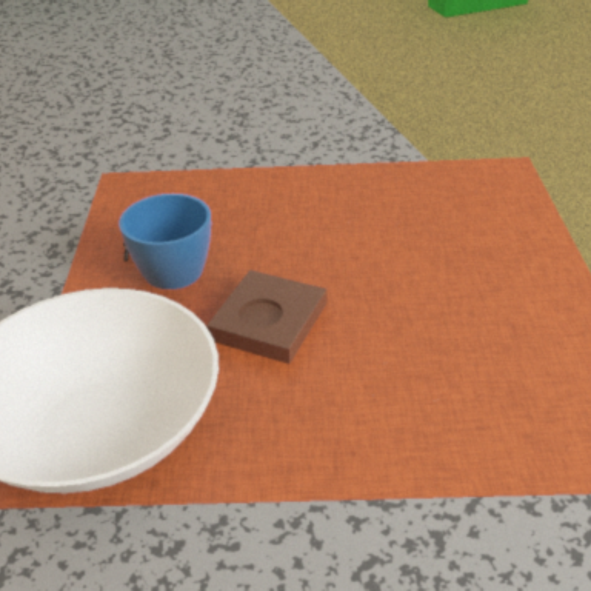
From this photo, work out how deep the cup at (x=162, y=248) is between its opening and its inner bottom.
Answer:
50mm.
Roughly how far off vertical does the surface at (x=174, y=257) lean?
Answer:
9 degrees.
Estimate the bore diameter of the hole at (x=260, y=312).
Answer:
33mm.
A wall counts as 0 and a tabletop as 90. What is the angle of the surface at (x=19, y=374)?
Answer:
43 degrees.
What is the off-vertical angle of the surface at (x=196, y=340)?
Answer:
27 degrees.
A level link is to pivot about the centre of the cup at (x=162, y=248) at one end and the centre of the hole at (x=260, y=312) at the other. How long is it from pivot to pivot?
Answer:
105mm.
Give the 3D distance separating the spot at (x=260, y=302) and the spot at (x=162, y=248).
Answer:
85mm.
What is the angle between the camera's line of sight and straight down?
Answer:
51 degrees.
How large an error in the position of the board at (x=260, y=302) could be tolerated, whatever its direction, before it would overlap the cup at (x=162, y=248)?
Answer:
37mm.
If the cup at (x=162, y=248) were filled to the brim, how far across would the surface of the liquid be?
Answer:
66mm.
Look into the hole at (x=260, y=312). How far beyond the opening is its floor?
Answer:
5mm.
